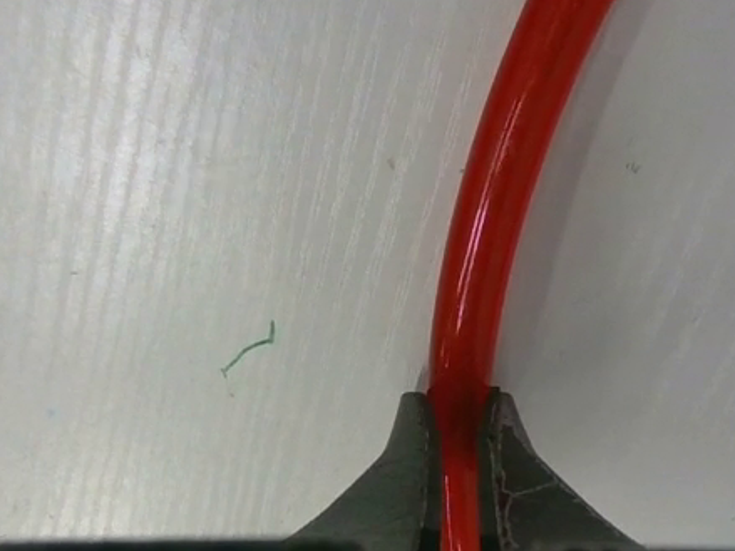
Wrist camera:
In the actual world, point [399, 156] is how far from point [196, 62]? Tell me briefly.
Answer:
Point [399, 156] and point [196, 62] are 38 mm apart.
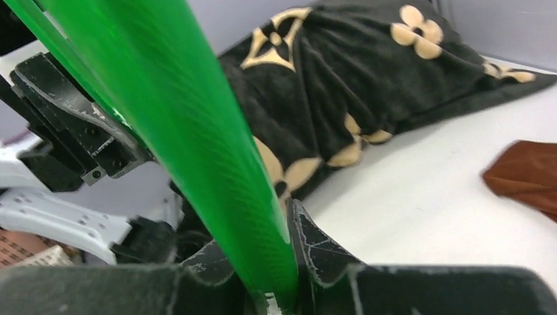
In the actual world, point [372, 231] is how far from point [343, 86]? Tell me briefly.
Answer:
Point [372, 231] and point [343, 86] are 233 mm apart.
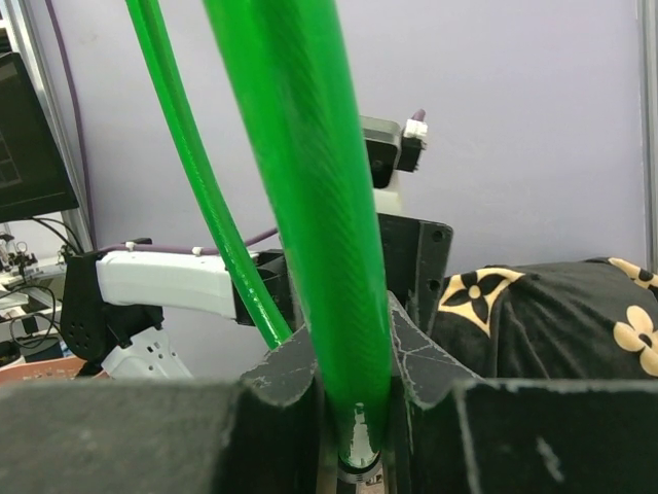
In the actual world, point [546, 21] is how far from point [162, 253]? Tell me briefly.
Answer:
Point [546, 21] and point [162, 253] are 722 mm apart.
